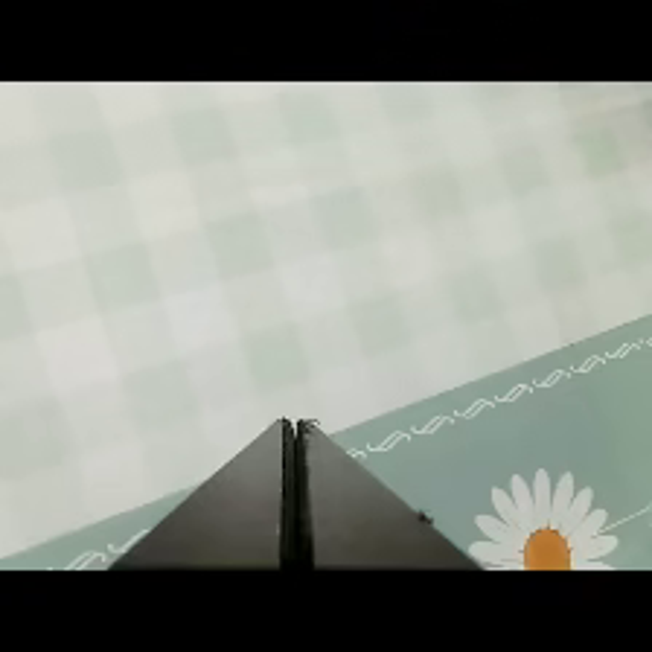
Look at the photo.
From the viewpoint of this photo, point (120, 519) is 405 millimeters away.
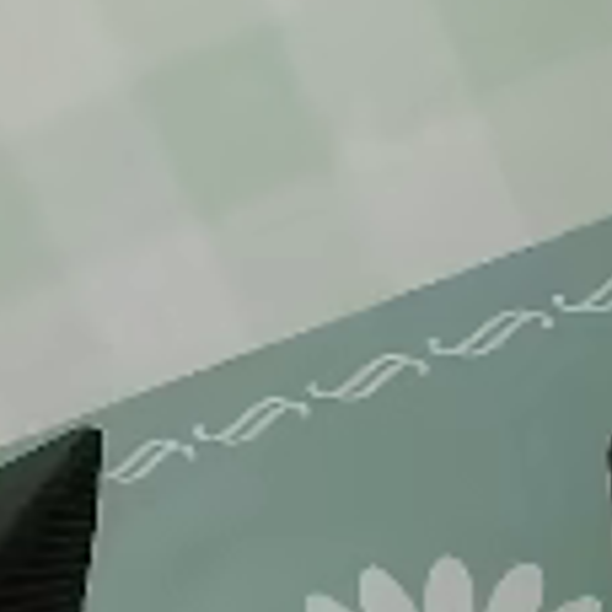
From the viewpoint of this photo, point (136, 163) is 335 millimeters away.
